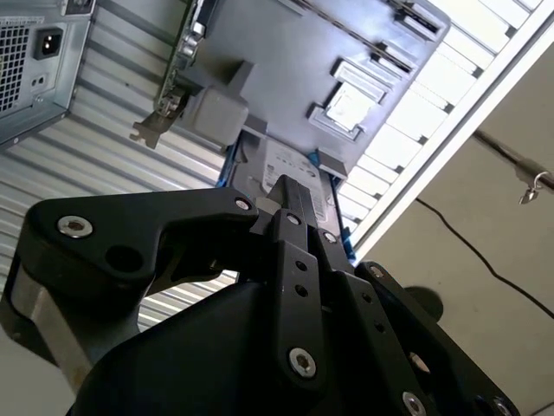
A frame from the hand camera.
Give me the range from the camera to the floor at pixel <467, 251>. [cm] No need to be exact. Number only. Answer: 143
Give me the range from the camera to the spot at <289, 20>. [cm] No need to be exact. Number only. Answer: 30
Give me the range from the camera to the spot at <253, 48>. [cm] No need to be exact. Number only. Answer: 31
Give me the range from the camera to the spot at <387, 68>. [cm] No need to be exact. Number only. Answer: 32
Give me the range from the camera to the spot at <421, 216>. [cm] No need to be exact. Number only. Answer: 134
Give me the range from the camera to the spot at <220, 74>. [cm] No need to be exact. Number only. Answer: 33
